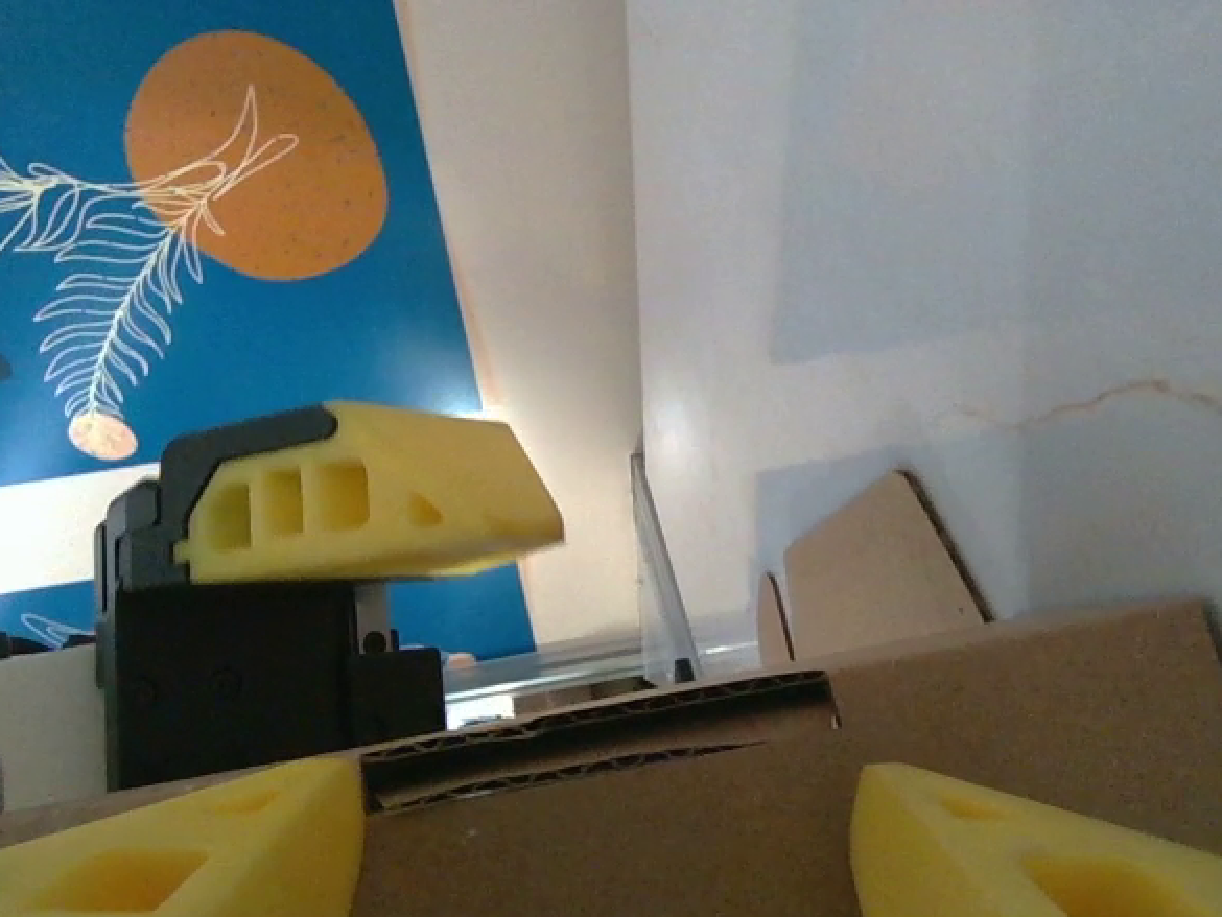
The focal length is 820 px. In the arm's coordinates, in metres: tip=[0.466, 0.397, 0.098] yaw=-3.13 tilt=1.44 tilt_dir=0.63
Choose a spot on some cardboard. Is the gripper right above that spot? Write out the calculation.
Cardboard: at (625, 847)
Going straight down, the gripper lands at: (676, 783)
Offset right in the image ~ 0.005 m (as if seen from straight overhead; perspective puts the point's pixel left of the landing spot)
Offset up in the image ~ -0.006 m
Image right, in the arm's axes = (cos(yaw), sin(yaw)) = (cos(-3.13), sin(-3.13)) = (-1.000, -0.012)
Image up, in the arm's axes = (-sin(yaw), cos(yaw)) = (0.012, -1.000)
Move = offset right * image right + offset up * image up = 0.005 * (-1.000, -0.012) + (-0.006) * (0.012, -1.000) = (-0.005, 0.006) m
New position = tip + move = (0.466, 0.397) + (-0.005, 0.006) = (0.461, 0.403) m
Distance to move = sqrt((-0.005)**2 + 0.006**2) = 0.008 m
Lined up (within 0.02 m)? 0.008 < 0.02, so yes
